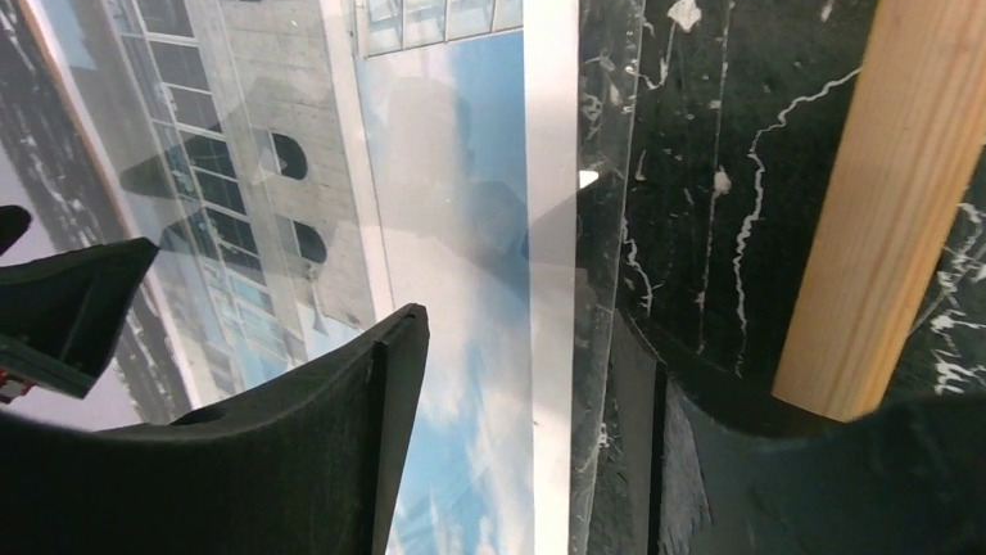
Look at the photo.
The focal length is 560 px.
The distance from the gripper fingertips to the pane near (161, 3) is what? 18.9 cm.
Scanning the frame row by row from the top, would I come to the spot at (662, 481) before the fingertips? No.
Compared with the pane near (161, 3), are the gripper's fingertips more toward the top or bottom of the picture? Bottom.
